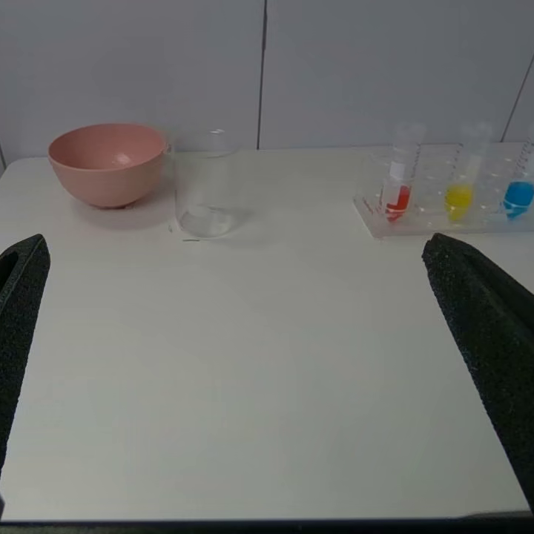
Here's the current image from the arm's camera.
How wide should I open the fingers to get around the pink bowl at pixel <106, 156>? (Unit: cm) It measures about 12.8 cm.
